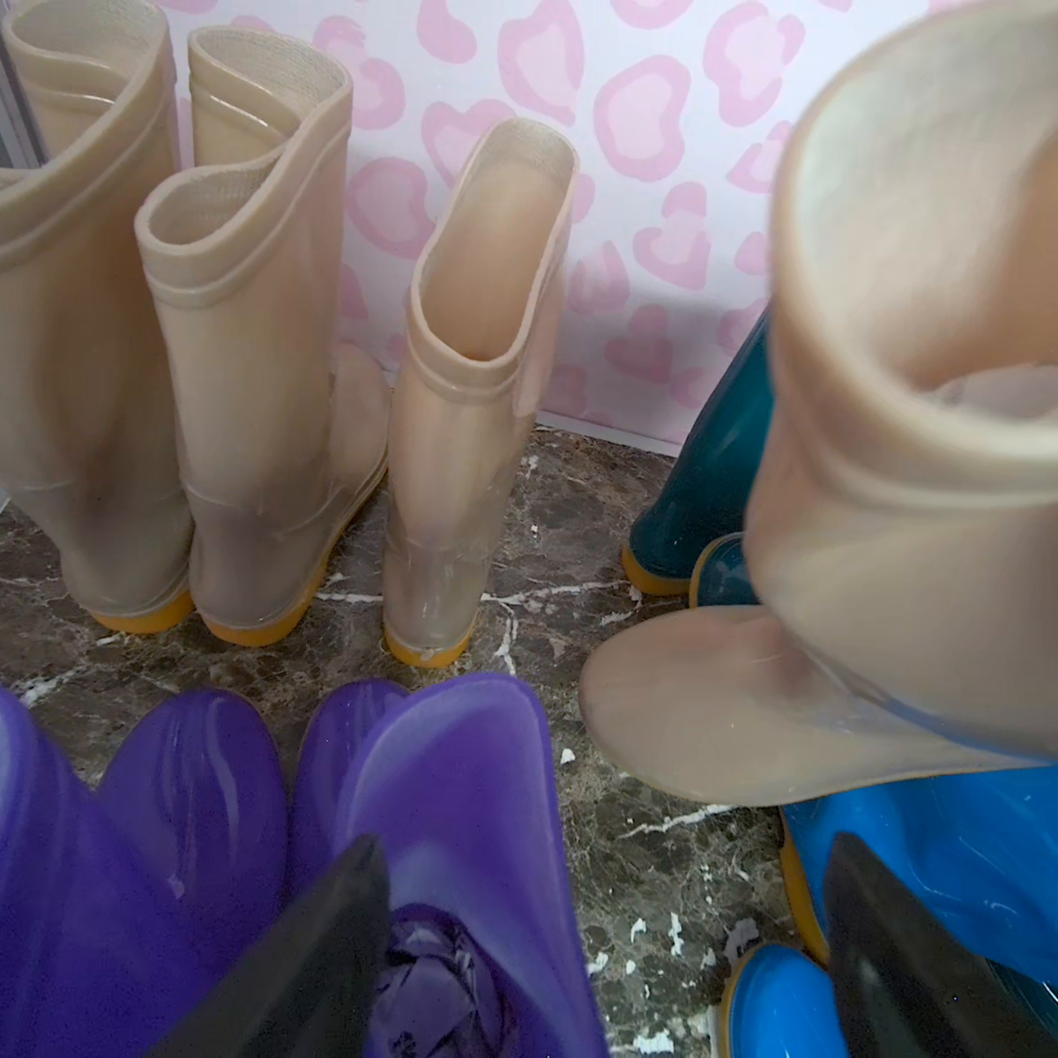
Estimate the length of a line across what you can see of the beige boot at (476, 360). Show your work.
Actual size ≈ 29.2 cm
Opposite edges: (428, 667), (515, 120)
Size in pixels = sqrt((515 - 428)^2 + (667 - 120)^2) = 554 px
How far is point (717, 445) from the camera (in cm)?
35.7
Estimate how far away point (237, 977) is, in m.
0.066
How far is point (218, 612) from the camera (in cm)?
33.5
